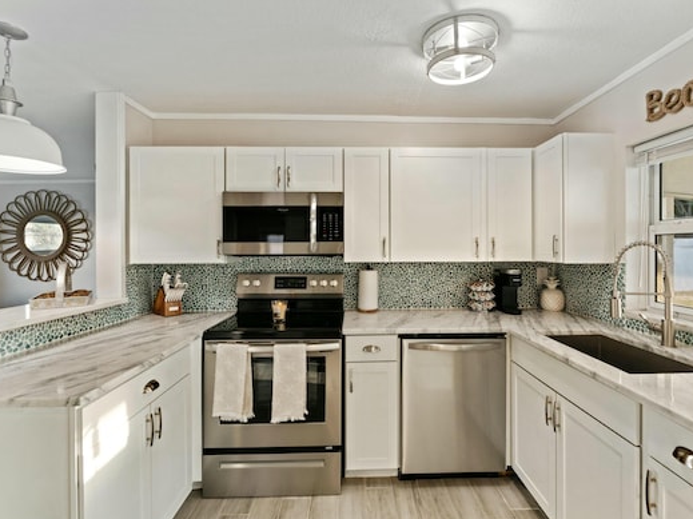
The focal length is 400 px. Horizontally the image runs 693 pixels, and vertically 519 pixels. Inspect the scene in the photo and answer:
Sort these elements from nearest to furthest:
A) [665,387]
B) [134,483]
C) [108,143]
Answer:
[665,387] < [134,483] < [108,143]

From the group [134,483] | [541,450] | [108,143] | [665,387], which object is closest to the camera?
[665,387]

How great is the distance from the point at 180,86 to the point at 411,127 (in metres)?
1.57

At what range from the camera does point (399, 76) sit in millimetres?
2270

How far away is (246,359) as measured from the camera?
2229mm

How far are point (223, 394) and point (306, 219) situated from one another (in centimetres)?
117

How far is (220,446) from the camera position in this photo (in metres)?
2.28

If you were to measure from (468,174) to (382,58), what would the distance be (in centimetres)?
102

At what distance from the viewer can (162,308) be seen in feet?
9.19

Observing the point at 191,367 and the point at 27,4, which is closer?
the point at 27,4

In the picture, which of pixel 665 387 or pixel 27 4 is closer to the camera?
pixel 665 387

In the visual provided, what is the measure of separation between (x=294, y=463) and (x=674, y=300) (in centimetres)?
223

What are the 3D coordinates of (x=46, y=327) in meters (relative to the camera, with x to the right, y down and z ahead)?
(-1.42, 0.32, 1.98)

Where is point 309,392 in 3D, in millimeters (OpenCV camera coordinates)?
(-207, 755, 2284)

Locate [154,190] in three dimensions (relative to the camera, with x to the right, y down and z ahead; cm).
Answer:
(-125, -46, 271)

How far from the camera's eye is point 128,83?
244cm

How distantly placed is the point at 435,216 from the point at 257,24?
155cm

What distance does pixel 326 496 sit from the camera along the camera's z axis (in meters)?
2.26

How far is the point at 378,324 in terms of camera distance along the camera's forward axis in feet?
8.06

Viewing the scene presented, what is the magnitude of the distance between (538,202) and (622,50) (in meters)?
0.97

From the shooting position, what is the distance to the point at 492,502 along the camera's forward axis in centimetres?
216

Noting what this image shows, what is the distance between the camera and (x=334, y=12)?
1.68m

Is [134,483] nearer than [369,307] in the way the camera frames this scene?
Yes
